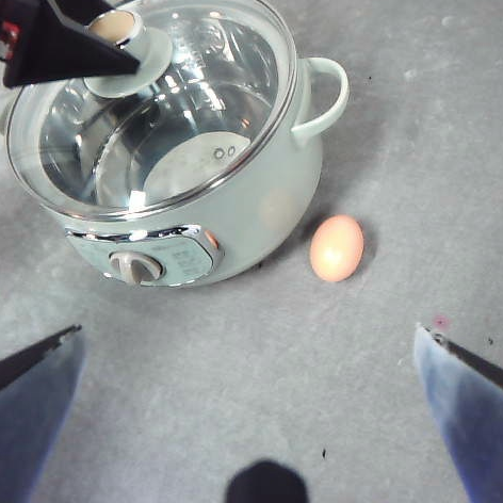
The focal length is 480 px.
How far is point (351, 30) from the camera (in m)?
0.551
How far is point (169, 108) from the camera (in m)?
0.471
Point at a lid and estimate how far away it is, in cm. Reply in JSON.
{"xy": [107, 148], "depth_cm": 46.4}
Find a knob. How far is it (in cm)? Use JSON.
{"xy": [138, 269], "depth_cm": 35.7}
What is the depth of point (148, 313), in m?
0.442
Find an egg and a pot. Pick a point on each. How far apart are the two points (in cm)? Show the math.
Egg: at (336, 249), depth ≈ 38.6 cm
Pot: at (175, 169), depth ≈ 48.1 cm
Offset in the image plane ≈ 16.7 cm
Depth offset = 48.1 - 38.6 = 9.5 cm
Straight-line distance = √(offset in the image plane² + depth offset²) = √(16.7² + 9.5²) = 19.2 cm
